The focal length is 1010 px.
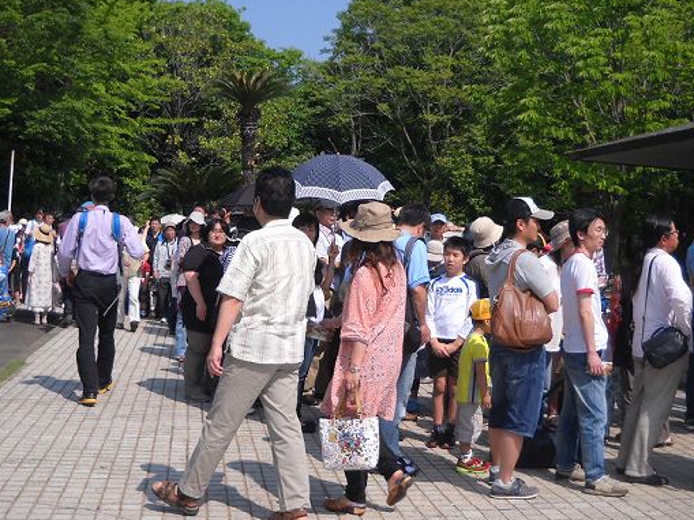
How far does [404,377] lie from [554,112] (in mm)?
23079

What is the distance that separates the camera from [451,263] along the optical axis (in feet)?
27.6

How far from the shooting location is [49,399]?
10.0m

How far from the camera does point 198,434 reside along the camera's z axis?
8581mm

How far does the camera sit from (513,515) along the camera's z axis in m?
6.47

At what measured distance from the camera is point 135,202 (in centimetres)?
4081

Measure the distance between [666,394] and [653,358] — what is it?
41 cm

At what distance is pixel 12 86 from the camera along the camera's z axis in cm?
2919

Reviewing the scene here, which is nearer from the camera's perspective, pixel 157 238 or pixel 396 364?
pixel 396 364

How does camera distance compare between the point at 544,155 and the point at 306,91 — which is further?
the point at 306,91

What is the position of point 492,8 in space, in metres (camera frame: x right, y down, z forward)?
(4.74, -8.17, 32.92)

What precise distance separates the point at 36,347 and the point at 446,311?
7774mm

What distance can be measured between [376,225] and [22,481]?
297 centimetres

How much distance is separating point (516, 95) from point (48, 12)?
45.1 feet

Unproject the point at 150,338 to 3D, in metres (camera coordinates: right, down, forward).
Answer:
(-3.13, 1.25, 16.18)

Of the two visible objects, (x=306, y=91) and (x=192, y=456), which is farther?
(x=306, y=91)

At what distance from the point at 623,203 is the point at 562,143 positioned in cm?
264

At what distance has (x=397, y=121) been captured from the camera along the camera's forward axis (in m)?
42.8

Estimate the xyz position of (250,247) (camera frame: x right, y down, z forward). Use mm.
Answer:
(-562, -75, 5901)

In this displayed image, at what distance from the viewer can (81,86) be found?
3043cm

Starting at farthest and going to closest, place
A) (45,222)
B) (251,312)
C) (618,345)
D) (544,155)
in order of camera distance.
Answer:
(544,155) → (45,222) → (618,345) → (251,312)

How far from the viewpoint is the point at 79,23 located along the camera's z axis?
2944 cm

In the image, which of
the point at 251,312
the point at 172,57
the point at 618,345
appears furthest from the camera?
the point at 172,57
